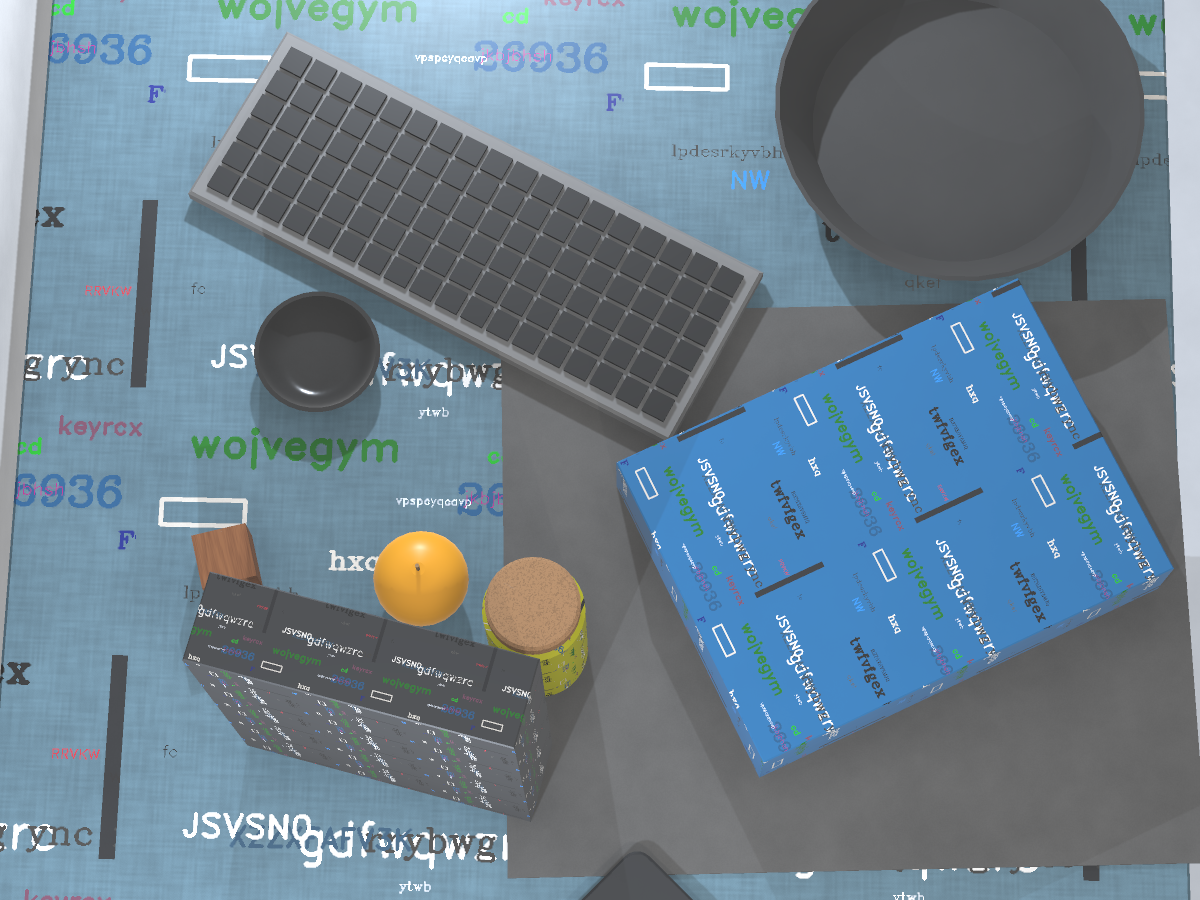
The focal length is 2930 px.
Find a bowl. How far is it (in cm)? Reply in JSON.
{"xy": [317, 351], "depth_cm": 190.5}
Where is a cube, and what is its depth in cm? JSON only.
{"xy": [227, 554], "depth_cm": 183.9}
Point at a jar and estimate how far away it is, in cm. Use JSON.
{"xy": [539, 618], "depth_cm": 171.4}
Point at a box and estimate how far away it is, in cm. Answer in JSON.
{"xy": [373, 695], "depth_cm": 156.3}
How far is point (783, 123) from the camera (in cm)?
190.3
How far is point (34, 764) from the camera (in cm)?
184.0
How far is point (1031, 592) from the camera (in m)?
1.801
